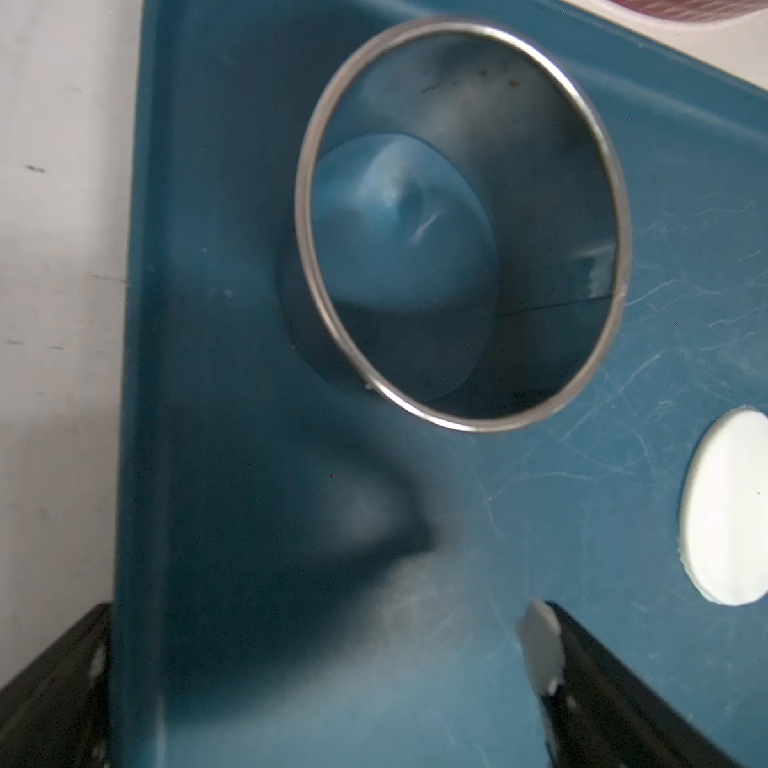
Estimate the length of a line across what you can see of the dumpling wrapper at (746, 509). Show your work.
Real span ≈ 7.0 cm
Edges: (746, 407), (746, 603)
Apparent span = 603 - 407 = 196 px
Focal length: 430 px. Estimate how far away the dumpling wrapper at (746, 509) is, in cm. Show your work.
Distance from the camera = focal length · real span / apparent span = 430 · 7.0 / 196 = 15.4 cm
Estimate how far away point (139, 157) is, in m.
0.089
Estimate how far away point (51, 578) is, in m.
0.094
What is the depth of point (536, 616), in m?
0.099
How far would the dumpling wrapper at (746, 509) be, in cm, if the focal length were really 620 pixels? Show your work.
Distance from the camera = focal length · real span / apparent span = 620 · 7.0 / 196 = 22.1 cm
